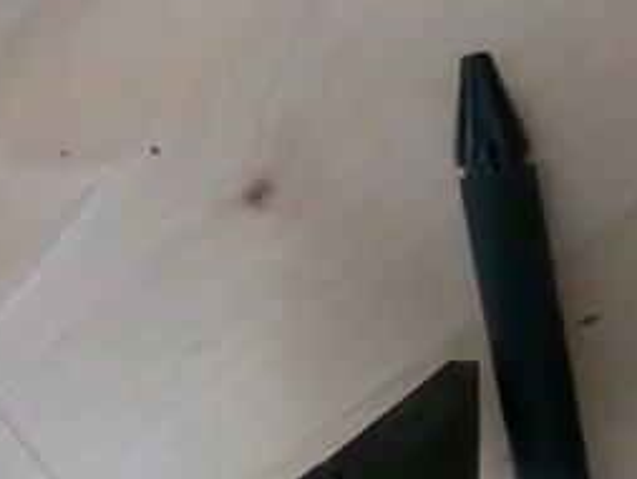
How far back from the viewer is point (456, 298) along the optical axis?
4.09 inches

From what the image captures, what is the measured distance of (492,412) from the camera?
10.5 cm

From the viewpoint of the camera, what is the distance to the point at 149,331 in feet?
0.39

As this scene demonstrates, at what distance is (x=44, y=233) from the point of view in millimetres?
122

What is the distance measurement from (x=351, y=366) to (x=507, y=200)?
0.104 ft

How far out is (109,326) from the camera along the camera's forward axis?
0.12 metres

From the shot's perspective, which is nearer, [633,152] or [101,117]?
[633,152]

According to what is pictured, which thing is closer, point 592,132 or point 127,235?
point 592,132

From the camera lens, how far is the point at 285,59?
0.11m

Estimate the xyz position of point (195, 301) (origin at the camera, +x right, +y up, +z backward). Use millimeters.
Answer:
(-16, -8, -116)

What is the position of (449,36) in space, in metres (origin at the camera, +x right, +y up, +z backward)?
(0.016, 0.025, -0.099)

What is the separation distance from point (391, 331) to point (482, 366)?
0.01 metres

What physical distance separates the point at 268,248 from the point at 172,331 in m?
0.02

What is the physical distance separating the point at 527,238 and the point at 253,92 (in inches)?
1.56

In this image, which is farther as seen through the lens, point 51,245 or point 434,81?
point 51,245

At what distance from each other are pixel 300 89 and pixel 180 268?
3.0 centimetres

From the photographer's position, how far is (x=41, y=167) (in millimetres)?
120

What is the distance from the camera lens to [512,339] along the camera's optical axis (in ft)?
0.32

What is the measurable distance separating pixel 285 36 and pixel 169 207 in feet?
0.09

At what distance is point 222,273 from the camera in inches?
4.50

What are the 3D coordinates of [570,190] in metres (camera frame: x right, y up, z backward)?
(0.031, 0.006, -0.097)
